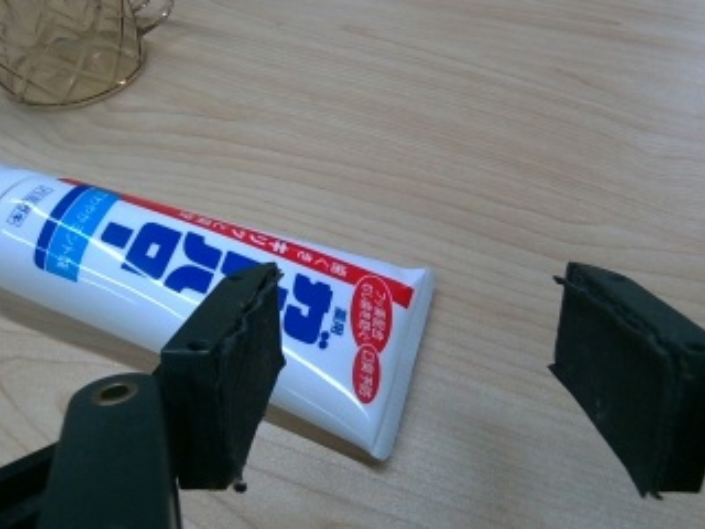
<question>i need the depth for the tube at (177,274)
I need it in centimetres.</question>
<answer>13.9</answer>
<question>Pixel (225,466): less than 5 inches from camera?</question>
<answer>Yes</answer>
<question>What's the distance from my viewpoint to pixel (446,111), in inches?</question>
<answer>8.6</answer>
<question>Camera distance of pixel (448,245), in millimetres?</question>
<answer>173</answer>
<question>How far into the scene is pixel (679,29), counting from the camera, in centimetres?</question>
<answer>24.8</answer>
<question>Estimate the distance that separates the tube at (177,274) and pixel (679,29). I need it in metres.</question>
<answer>0.283</answer>
